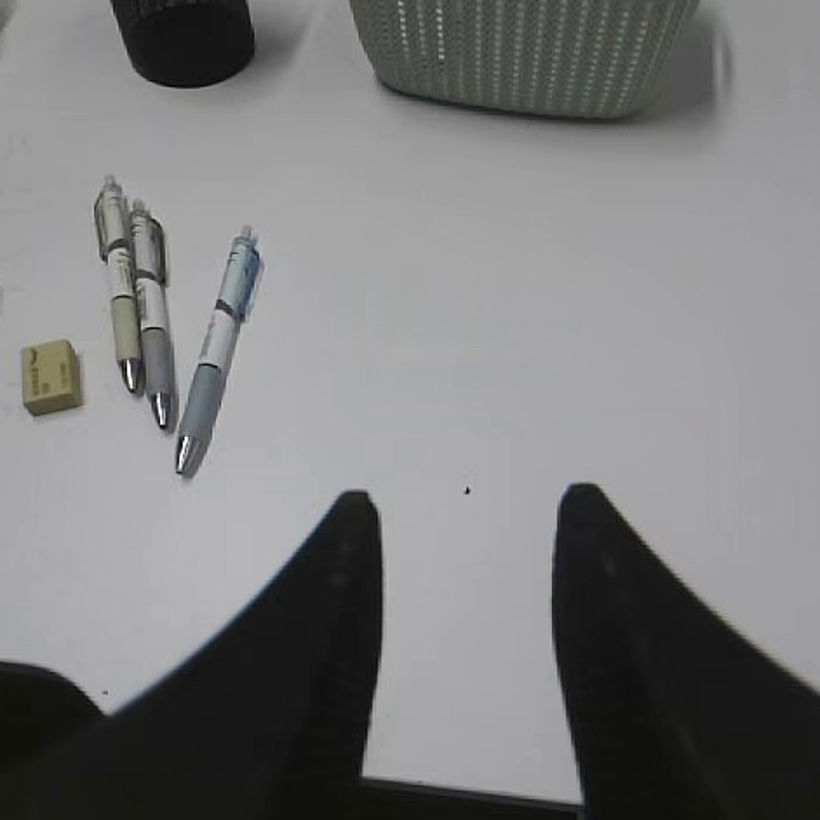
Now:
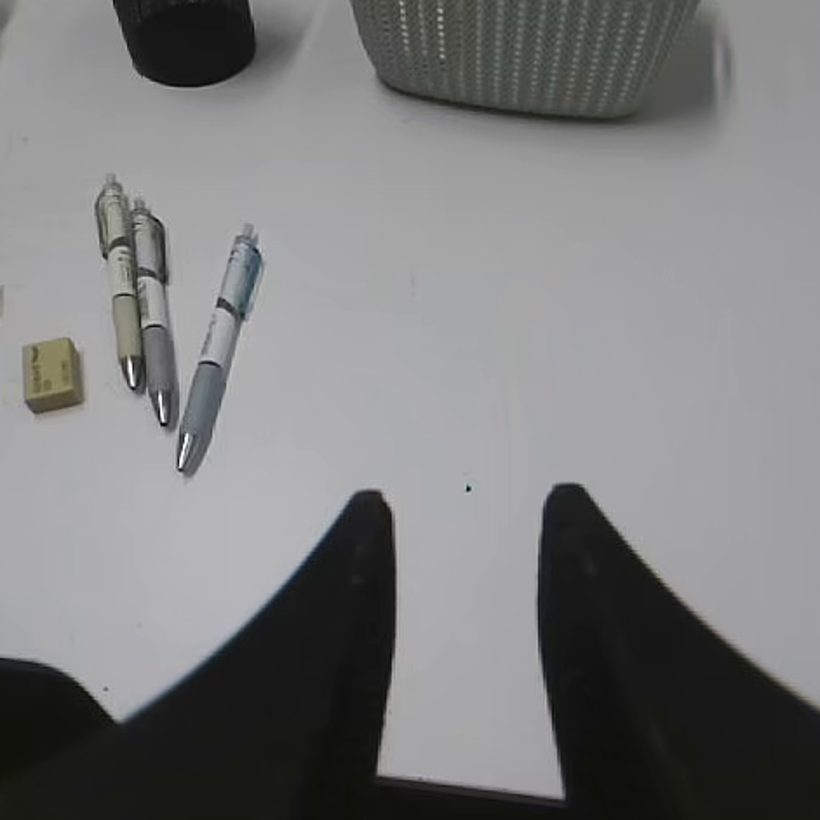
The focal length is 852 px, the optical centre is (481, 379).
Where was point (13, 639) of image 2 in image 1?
[12, 643]
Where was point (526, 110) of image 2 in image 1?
[526, 111]
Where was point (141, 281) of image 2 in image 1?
[140, 283]
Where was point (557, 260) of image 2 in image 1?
[557, 261]
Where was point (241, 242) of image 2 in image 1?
[239, 244]
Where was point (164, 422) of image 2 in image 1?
[163, 424]
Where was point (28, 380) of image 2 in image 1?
[27, 383]
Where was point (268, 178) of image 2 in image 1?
[268, 179]
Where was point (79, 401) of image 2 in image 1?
[78, 403]
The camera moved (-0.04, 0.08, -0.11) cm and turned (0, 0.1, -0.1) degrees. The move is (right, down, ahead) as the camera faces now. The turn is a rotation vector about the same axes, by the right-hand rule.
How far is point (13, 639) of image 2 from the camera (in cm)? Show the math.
Match in image 1: (12, 643)
Lens distortion: small
Corrected for the turn = (12, 643) rotated by (0, -0.1, 0.1) degrees = (10, 642)
Parallax in x = 10 - 13 = -3 px, too small to triangulate
Depth by eye: about 32.0 cm
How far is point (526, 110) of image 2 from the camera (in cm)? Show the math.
Match in image 1: (526, 111)
Lens distortion: small
Corrected for the turn = (526, 111) rotated by (0, -0.1, 0.1) degrees = (525, 111)
Parallax in x = 525 - 526 = -1 px, too small to triangulate
Depth by eye: about 49.6 cm
